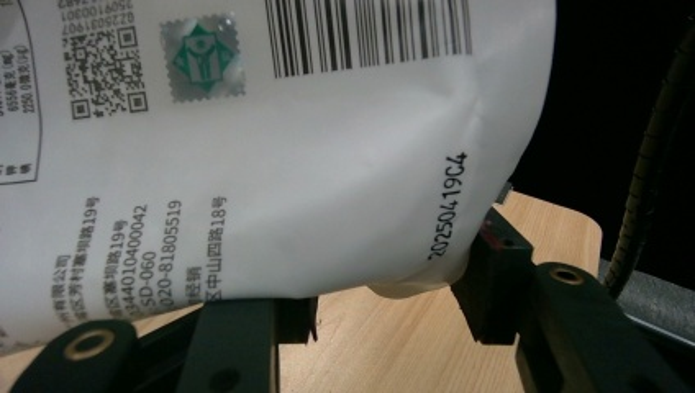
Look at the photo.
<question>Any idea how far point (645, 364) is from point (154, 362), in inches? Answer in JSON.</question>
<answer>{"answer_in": 3.0}</answer>
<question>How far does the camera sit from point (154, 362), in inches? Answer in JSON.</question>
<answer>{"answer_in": 2.4}</answer>
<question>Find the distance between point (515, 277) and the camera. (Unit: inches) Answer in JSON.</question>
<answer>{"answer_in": 2.8}</answer>
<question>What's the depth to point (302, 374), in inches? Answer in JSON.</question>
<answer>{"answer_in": 7.3}</answer>
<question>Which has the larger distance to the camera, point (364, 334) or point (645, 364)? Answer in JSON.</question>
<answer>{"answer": "point (364, 334)"}</answer>
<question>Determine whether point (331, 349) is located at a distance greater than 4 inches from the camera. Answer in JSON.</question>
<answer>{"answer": true}</answer>
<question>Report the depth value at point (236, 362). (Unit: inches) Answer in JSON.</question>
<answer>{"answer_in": 1.9}</answer>
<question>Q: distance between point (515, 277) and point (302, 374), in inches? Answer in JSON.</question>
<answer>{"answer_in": 5.9}</answer>
